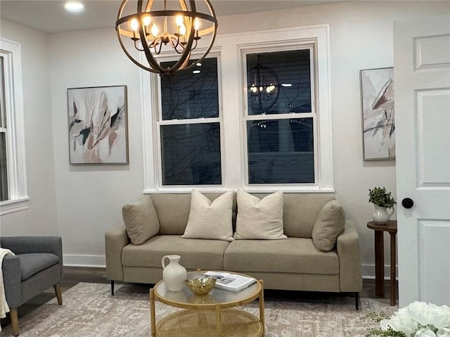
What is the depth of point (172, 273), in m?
2.98
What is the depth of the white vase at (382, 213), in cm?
381.4
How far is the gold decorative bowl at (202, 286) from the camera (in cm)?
286.5
